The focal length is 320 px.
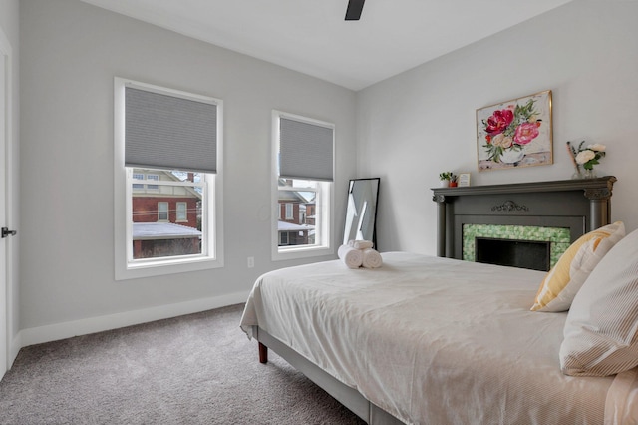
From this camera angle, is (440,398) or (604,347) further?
(440,398)

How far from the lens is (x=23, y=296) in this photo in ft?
8.00

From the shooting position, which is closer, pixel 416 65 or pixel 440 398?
pixel 440 398

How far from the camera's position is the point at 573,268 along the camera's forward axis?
1296 mm

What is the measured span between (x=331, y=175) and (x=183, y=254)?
2.14 metres

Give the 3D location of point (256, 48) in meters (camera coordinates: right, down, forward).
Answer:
(-0.68, -1.79, 3.47)

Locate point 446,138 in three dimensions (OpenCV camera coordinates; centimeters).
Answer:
(146, -85, 365)

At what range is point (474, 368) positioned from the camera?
96 cm

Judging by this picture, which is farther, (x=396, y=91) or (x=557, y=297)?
(x=396, y=91)

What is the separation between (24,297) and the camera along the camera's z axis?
2.44 metres

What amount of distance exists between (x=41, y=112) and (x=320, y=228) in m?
3.11

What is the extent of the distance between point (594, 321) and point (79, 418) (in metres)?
2.21

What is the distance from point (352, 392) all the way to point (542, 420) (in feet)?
2.48

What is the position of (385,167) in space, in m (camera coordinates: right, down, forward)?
(0.90, -0.61, 4.32)

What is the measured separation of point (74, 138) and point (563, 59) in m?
4.22

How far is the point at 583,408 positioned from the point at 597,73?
2.96 m

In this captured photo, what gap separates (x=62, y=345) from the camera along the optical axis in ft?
8.00

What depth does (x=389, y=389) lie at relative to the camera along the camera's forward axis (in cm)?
116

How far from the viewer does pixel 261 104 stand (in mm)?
3713

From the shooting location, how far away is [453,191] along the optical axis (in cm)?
338

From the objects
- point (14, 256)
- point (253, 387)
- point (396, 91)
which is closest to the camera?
point (253, 387)

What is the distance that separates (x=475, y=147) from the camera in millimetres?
3400

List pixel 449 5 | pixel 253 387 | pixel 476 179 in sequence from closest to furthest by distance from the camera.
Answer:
pixel 253 387, pixel 449 5, pixel 476 179
